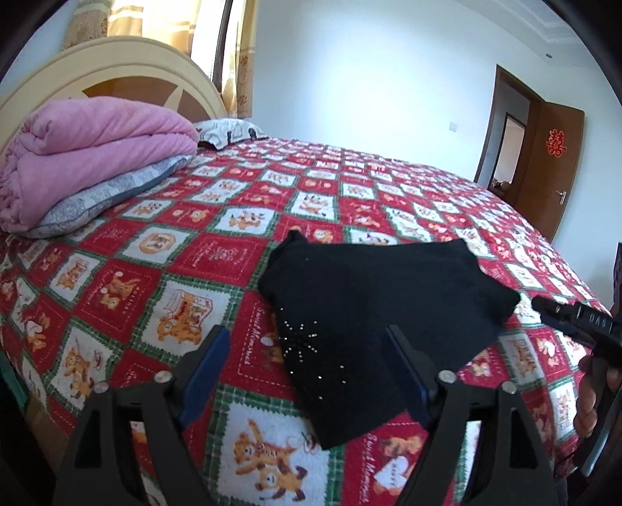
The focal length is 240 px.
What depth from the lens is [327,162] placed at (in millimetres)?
803

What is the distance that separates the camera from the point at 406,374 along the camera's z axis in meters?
0.078

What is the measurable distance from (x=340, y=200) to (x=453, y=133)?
7.498ft

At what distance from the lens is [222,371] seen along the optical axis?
15.8cm

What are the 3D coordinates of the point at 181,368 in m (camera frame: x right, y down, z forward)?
(-0.044, 0.037, 0.073)

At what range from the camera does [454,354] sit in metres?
0.160

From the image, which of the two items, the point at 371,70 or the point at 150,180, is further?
the point at 371,70

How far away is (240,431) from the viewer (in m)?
0.130

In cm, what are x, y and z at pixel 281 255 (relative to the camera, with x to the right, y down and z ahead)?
(-2.0, -0.9, 20.9)

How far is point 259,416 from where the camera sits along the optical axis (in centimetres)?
13.9

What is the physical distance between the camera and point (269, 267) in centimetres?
20.6

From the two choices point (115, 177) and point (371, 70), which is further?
point (371, 70)

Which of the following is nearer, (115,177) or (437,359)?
(437,359)

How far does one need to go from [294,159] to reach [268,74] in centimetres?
171.0

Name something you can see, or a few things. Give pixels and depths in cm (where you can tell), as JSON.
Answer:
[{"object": "red patterned bedspread", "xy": [210, 249], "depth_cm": 26.9}, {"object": "cream headboard", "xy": [117, 70]}, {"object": "brown door", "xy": [552, 164]}, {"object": "grey pillow", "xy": [113, 195], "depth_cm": 32.0}, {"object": "folded pink quilt", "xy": [86, 156]}, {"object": "black pants", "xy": [373, 308], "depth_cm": 18.4}]

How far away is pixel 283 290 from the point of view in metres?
0.189

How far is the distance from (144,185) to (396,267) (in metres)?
0.510

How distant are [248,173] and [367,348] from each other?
1.710 ft
